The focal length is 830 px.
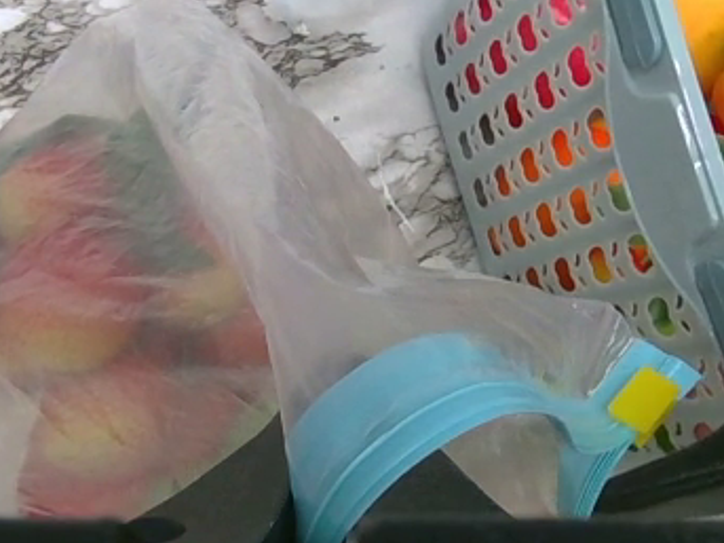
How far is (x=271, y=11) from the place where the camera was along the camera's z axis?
1.211 ft

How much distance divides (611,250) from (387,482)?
0.698ft

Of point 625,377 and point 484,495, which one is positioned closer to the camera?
point 484,495

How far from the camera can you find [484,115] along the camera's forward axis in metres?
0.341

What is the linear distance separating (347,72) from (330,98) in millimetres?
16

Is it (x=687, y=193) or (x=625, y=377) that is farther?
(x=687, y=193)

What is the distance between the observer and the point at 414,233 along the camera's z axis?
377 millimetres

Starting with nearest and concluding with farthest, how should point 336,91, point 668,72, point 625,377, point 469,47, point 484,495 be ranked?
point 484,495 → point 625,377 → point 668,72 → point 469,47 → point 336,91

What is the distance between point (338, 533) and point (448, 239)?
313 mm

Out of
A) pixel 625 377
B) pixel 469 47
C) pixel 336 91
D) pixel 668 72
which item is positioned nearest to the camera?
pixel 625 377

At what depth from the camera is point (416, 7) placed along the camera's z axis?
0.398 metres

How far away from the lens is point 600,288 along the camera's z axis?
294 mm

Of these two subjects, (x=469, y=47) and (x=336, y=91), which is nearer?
(x=469, y=47)

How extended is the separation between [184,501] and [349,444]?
23mm

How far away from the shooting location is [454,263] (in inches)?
15.05

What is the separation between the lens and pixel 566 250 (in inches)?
12.19

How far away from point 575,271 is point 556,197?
0.094 ft

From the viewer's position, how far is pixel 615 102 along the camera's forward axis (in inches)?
9.70

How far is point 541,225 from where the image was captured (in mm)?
322

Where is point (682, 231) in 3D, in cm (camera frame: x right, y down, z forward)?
(9.2, -1.1, 23.3)

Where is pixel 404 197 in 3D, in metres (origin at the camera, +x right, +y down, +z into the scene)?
(0.020, -0.034, 0.378)

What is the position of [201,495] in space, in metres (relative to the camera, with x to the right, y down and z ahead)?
(-0.016, 0.023, 0.085)

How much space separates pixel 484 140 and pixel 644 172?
0.365 feet
